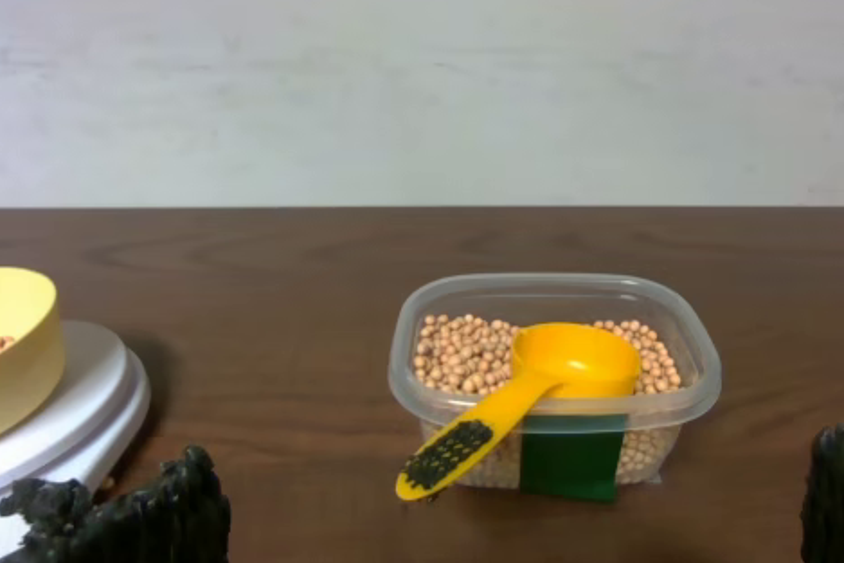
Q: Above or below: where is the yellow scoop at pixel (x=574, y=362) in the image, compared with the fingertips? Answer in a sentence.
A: In the image, the yellow scoop at pixel (x=574, y=362) is above the fingertips.
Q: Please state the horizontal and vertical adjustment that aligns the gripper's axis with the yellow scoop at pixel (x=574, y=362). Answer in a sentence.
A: Shift 3.6 centimeters right and 8.1 centimeters down.
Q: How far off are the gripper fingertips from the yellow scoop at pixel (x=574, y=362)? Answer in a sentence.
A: It measures 20.4 centimeters.
